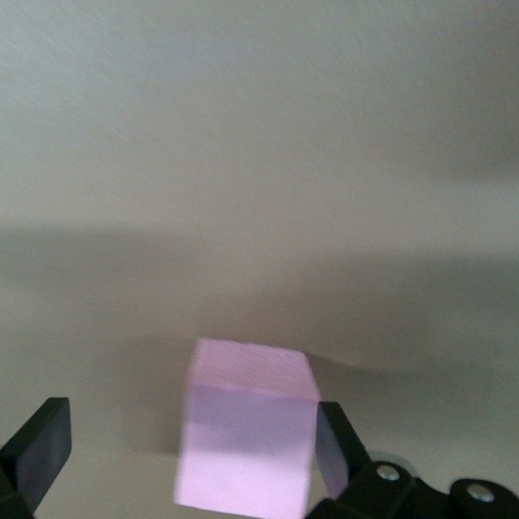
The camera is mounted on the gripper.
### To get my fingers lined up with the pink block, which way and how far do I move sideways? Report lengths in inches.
About 1.0 inches right.

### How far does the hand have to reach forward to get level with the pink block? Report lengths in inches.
Something like 0.9 inches.

